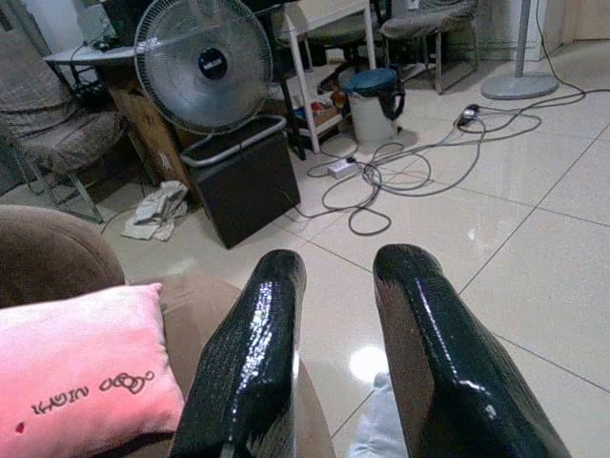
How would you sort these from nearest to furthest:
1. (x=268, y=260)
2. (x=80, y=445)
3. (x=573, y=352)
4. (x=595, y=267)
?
(x=268, y=260) → (x=80, y=445) → (x=573, y=352) → (x=595, y=267)

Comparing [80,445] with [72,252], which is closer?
[80,445]

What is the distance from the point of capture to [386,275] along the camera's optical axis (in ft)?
0.286

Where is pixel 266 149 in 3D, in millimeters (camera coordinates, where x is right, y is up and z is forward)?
(-140, 282, 1413)

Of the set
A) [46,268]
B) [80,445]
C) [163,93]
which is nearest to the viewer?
[80,445]

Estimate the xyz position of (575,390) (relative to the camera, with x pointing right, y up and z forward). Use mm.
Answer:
(556, -336, 801)

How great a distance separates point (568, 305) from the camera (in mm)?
950

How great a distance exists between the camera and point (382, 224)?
135.8 centimetres

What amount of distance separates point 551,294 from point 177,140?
132.1 centimetres

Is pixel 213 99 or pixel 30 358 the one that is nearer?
pixel 30 358

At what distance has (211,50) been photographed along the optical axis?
1.250 m

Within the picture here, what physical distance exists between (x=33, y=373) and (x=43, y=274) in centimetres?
27.5

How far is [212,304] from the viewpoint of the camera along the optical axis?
2.280 feet

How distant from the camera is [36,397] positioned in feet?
1.464

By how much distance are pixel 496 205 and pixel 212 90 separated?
1.021 m

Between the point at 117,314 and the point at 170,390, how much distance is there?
0.442 feet

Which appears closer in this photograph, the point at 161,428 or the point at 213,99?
the point at 161,428

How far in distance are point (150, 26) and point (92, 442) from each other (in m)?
1.170

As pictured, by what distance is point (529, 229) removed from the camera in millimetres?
1182

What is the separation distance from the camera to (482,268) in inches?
43.25

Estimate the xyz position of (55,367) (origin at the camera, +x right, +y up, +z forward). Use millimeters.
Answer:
(-299, -169, 471)

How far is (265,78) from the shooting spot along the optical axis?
1.377m

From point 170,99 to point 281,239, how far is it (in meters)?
0.597
